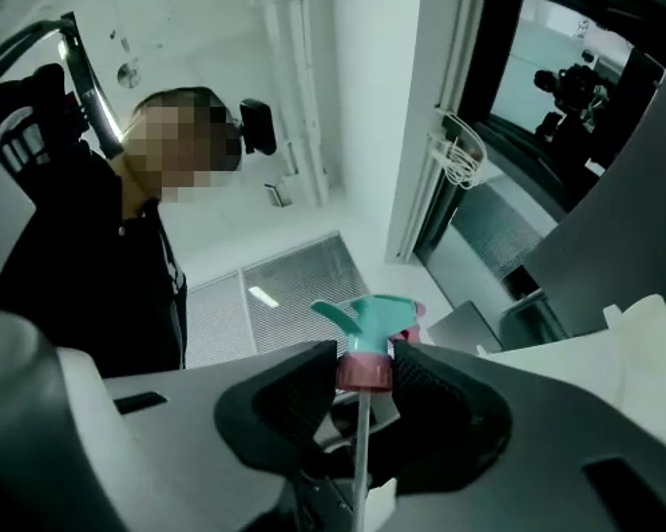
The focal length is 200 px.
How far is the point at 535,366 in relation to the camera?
0.331m

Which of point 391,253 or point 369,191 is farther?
point 391,253

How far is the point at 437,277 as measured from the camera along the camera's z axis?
5.597ft

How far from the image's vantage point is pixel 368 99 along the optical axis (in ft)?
3.176

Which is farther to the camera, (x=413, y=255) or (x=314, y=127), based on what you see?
(x=413, y=255)

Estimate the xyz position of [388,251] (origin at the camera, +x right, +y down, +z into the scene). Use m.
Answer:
(0.497, -0.122, 1.777)

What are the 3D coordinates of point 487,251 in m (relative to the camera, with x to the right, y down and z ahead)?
(1.371, -0.101, 1.502)

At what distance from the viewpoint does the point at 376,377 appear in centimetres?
9.4

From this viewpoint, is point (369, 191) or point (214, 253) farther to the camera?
point (214, 253)

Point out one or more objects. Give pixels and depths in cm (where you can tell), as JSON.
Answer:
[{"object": "pink collar", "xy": [368, 370], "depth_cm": 9.5}, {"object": "clear dip tube", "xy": [361, 461]}]

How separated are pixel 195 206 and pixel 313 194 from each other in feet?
5.371

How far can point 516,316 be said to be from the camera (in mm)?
1346

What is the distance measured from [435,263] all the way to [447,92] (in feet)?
4.682

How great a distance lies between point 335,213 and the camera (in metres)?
2.303

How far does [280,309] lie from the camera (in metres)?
1.917

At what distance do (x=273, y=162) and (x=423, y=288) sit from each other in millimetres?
2228

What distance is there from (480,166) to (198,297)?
8.623 feet

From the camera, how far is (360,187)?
5.806ft
